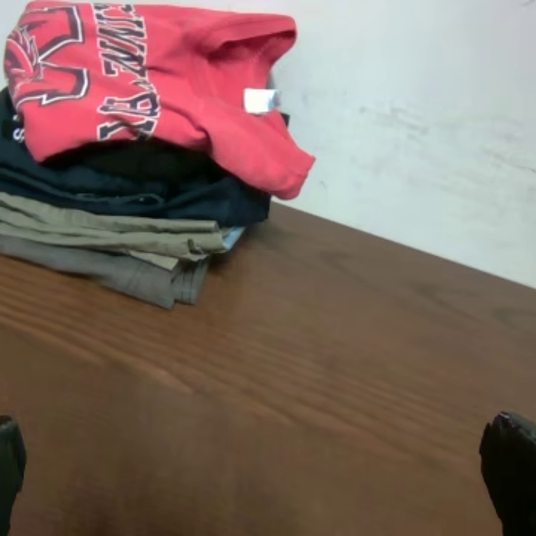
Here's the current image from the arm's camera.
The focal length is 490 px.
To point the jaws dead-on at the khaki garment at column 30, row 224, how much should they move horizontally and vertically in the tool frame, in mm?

Left by 177 millimetres, down by 63 millimetres.

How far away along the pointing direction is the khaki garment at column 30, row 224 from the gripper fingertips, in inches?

11.2 inches.

